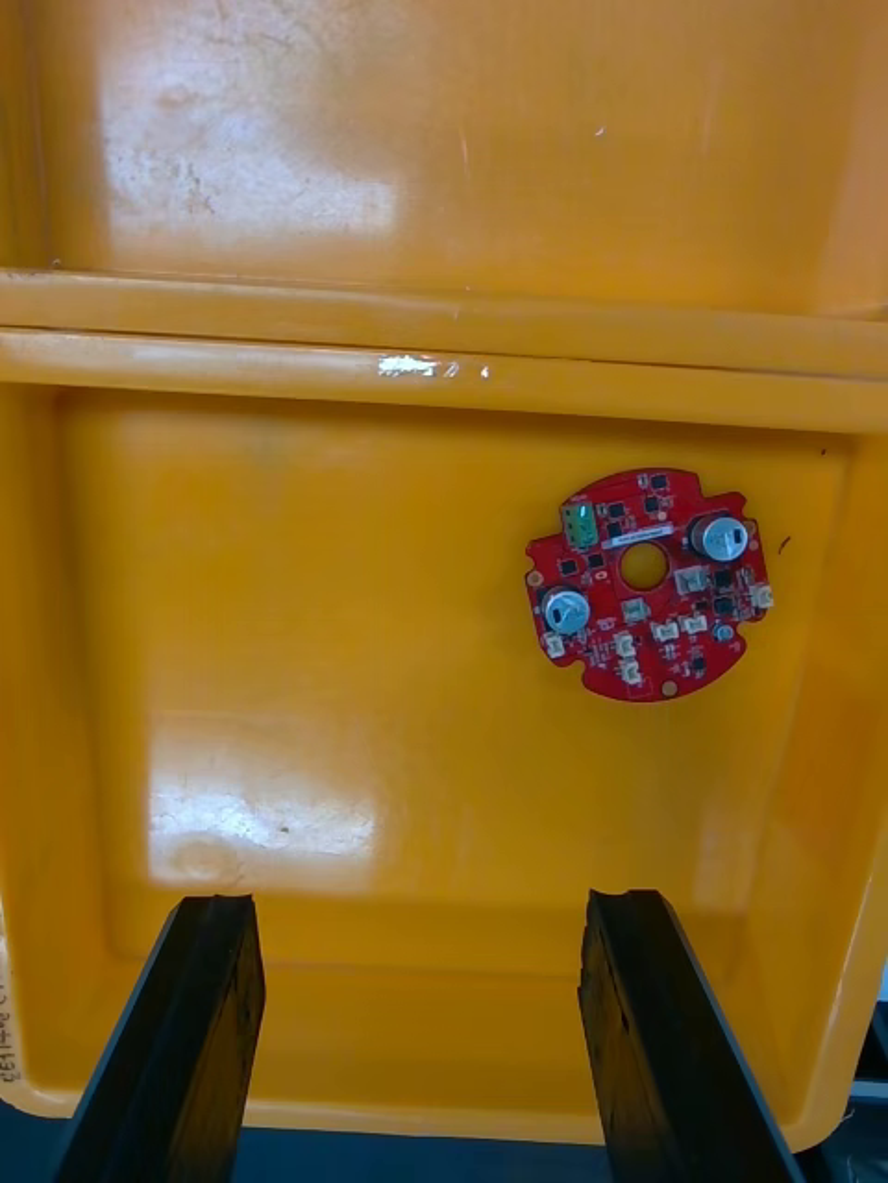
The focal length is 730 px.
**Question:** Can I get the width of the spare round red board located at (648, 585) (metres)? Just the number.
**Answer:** 0.091

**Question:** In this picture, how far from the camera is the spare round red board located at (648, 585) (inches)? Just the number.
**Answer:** 11.2

